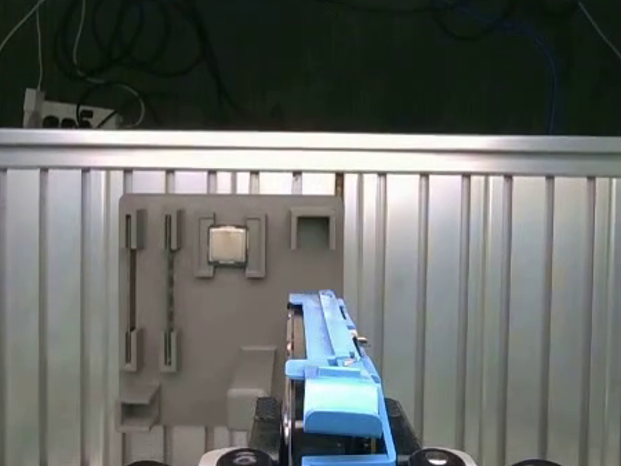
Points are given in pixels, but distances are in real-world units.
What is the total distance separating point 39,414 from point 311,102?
3.206ft

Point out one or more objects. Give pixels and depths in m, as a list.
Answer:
- grey fixture plate [227, 327]: 0.507 m
- chip [227, 244]: 0.492 m
- disk [333, 379]: 0.132 m

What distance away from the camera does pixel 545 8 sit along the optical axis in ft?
4.307

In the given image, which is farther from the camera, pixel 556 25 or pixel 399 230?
pixel 556 25

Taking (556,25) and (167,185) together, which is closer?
(167,185)

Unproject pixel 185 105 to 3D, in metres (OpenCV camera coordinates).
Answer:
(-0.307, -0.314, 1.321)

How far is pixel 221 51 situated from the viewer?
1311mm

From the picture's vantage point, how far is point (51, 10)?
130.4cm

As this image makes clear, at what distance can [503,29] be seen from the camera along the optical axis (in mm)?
1316

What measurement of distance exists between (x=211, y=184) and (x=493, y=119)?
101.5cm

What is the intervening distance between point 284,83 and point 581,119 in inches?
29.03

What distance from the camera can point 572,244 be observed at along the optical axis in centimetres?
51.7

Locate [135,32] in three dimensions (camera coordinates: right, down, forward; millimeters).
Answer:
(-429, -493, 1307)

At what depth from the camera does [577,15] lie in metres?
1.316

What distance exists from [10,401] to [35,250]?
0.147 meters

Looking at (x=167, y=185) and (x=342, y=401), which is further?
(x=167, y=185)

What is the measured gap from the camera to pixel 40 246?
1.668ft

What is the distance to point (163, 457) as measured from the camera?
20.56 inches
